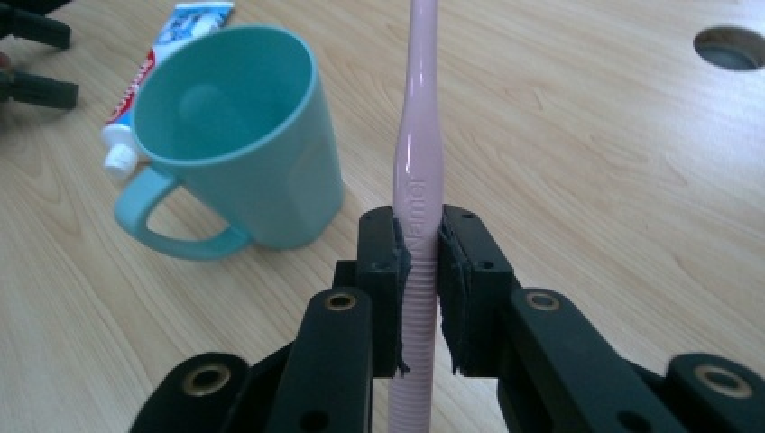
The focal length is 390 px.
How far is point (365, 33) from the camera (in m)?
0.341
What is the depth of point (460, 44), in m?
0.320
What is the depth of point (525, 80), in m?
0.293
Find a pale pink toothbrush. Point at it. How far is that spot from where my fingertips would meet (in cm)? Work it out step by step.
Where the fingertips would meet: pixel (412, 239), depth ≈ 11.2 cm
Pale pink toothbrush: pixel (417, 170), depth ≈ 9.5 cm
Ahead = object depth − fingertip depth = 9.5 − 11.2 = -1.7 cm
Right of the fingertips ≈ 0.0 cm
Down from the fingertips ≈ -1.8 cm
Straight-line distance = √(ahead² + right² + down²) = √((-1.7)² + 0.0² + (-1.8)²) = 2.5 cm
